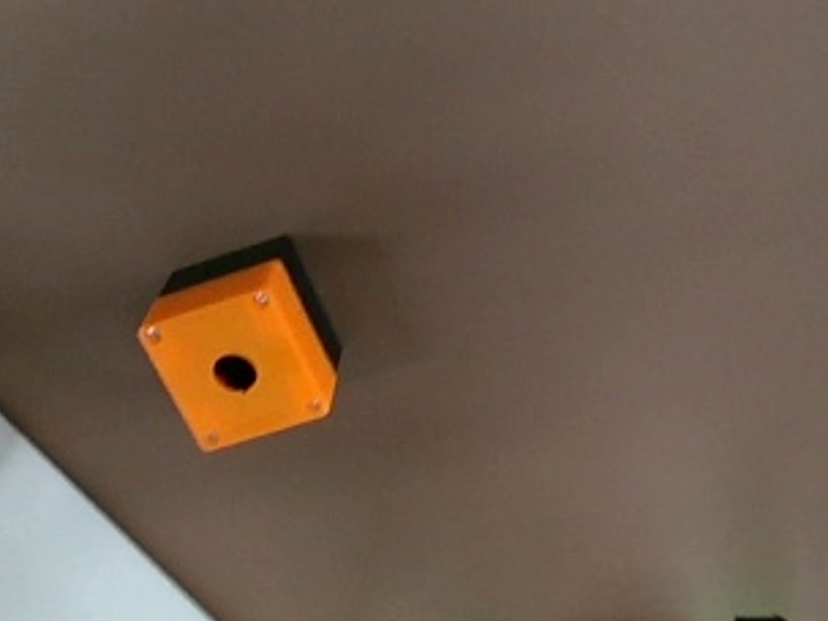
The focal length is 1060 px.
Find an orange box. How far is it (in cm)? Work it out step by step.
Pixel: (235, 333)
Edges: (203, 263), (280, 428)
Span in pixels = √((280 - 203)² + (428 - 263)²) = 182 px
Real span ≈ 9.7 cm
Depth = focal length × real span / span in pixels = 1060 × 9.7 / 182 = 56.5 cm
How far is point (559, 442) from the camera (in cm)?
62.1
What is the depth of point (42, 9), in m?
0.507
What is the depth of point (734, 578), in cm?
66.7
